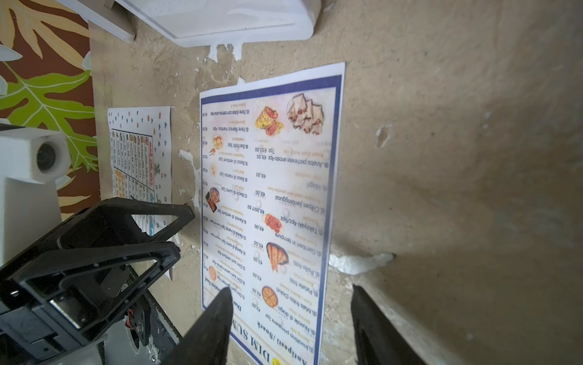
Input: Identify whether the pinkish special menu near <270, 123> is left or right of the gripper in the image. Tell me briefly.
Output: Left, as far as I can tell.
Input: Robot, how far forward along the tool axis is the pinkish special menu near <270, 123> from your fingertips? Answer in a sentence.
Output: It's 7.9 centimeters.
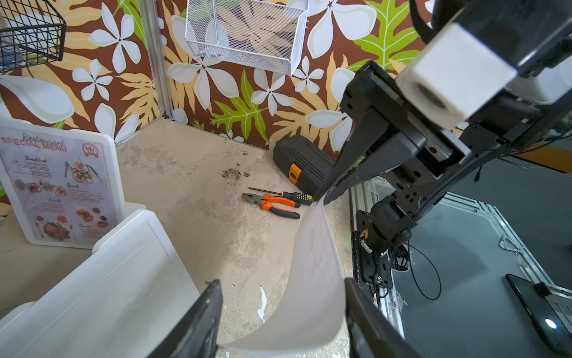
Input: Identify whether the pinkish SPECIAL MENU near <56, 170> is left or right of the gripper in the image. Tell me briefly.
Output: Left, as far as I can tell.
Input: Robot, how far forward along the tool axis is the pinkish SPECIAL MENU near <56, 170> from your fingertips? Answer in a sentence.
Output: It's 22.2 centimeters.
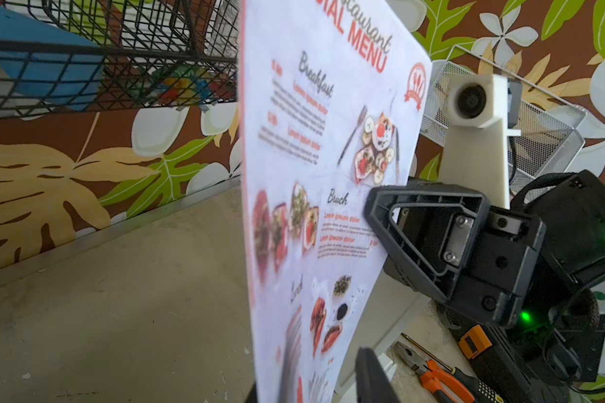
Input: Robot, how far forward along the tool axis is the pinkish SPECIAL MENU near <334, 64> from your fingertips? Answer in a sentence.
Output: It's 4.3 centimeters.
